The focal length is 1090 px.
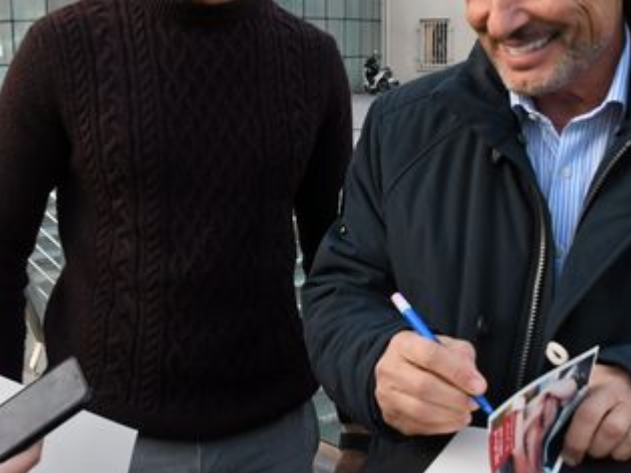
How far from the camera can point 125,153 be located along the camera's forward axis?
212 centimetres

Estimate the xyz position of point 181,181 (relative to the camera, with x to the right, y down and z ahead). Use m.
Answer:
(-0.27, -0.11, 2.15)

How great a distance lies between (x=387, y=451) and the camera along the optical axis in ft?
6.42

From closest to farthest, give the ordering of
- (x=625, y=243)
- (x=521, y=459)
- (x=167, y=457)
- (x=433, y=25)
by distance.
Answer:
(x=521, y=459), (x=625, y=243), (x=167, y=457), (x=433, y=25)

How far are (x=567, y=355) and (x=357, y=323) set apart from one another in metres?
0.36

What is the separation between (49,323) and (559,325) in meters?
1.11

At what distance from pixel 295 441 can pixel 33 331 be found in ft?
11.3

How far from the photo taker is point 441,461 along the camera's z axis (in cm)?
167

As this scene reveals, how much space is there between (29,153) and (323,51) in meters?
0.69

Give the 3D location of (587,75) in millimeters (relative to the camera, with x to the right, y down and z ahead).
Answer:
(512, -304, 2088)

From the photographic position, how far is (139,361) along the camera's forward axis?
217 centimetres

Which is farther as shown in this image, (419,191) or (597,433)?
(419,191)

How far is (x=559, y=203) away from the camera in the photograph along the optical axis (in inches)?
79.9

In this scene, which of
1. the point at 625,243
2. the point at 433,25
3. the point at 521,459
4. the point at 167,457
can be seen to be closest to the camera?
the point at 521,459

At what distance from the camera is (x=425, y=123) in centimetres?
209

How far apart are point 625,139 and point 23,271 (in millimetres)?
1242

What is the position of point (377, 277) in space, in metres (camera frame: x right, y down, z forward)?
(0.12, 0.08, 2.10)

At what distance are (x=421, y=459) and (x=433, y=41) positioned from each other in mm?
42345

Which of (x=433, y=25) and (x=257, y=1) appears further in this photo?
(x=433, y=25)

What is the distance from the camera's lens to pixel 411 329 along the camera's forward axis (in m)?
1.87

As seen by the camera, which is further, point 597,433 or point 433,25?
point 433,25

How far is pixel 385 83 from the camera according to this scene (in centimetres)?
3409

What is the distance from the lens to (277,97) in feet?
7.47
